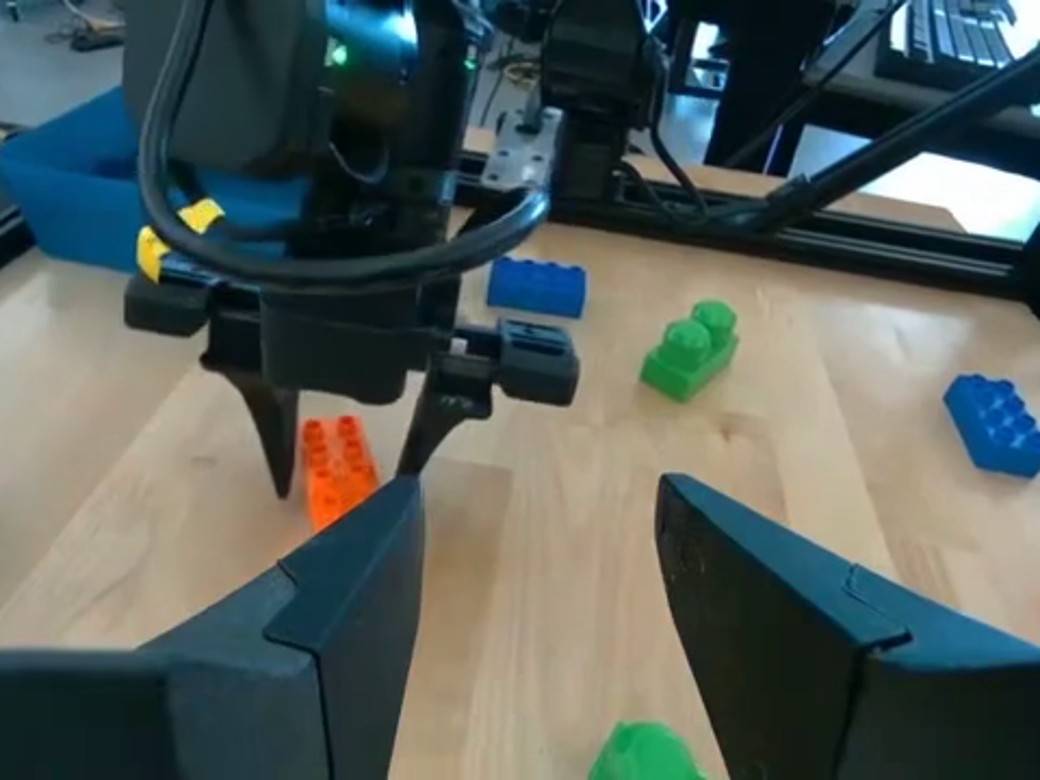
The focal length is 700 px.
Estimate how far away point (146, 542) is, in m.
0.301
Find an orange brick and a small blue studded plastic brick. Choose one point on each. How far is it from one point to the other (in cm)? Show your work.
Orange brick: pixel (341, 479), depth: about 31.2 cm
Small blue studded plastic brick: pixel (1004, 440), depth: about 38.4 cm
Difference in the image plane: about 35.2 cm
Depth difference = 38.4 - 31.2 = 7.2 cm
Distance = sqrt(difference in the image plane^2 + depth difference^2) = sqrt(35.2^2 + 7.2^2) = 35.9 cm
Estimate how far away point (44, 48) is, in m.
3.246
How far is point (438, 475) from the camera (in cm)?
34.8
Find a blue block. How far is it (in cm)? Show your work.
Location: (542, 289)
Opposite edges: (491, 281), (586, 293)
Size in the image = sqrt((586 - 491)^2 + (293 - 281)^2) = 96 px
Actual size: about 6.2 cm
Depth = focal length * actual size / size in the image = 700 * 6.2 / 96 = 45.2 cm
